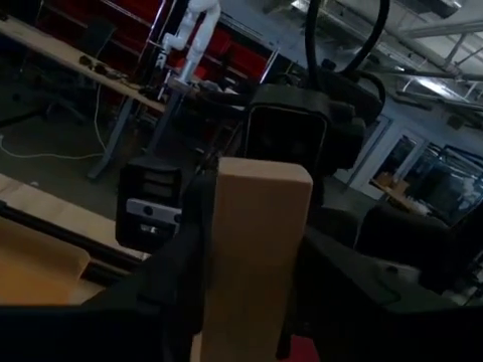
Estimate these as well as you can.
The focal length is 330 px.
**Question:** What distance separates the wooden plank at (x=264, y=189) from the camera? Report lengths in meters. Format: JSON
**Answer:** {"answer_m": 0.088}

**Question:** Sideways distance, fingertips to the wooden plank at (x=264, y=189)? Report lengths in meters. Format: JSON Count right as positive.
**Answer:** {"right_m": 0.002}

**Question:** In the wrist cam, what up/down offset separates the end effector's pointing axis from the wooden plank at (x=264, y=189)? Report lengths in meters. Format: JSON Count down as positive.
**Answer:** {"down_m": -0.024}

